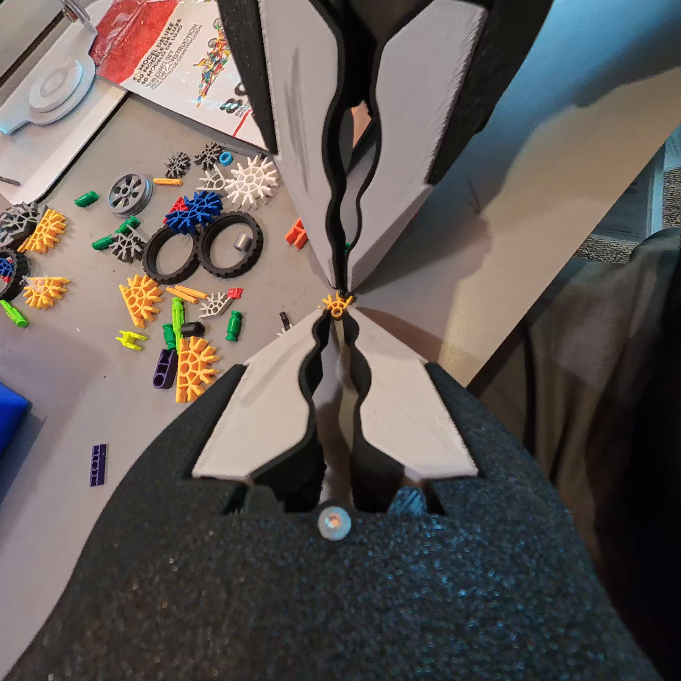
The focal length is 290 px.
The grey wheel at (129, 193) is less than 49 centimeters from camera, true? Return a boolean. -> true
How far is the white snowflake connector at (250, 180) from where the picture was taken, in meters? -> Around 0.191 meters.
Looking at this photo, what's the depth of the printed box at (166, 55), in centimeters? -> The depth is 24.6 centimeters.
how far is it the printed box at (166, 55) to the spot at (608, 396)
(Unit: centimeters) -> It's about 44.3 centimeters.
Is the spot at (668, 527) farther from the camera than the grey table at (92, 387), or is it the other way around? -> The more distant is the grey table at (92, 387).
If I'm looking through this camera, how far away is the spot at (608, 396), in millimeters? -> It's about 199 millimeters away.
